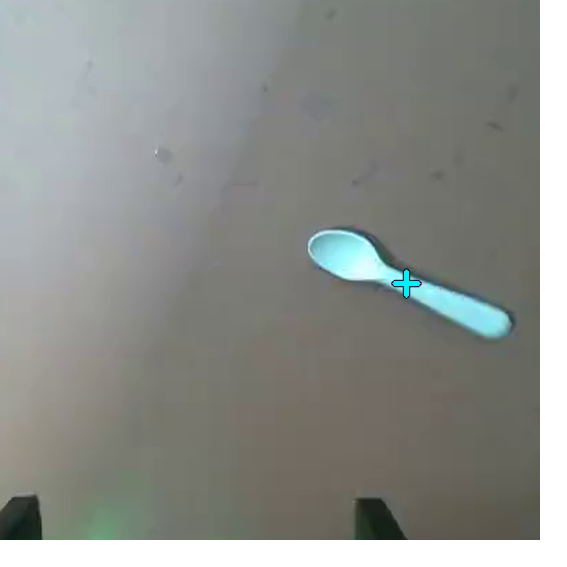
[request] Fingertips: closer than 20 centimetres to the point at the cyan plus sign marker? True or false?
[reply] False
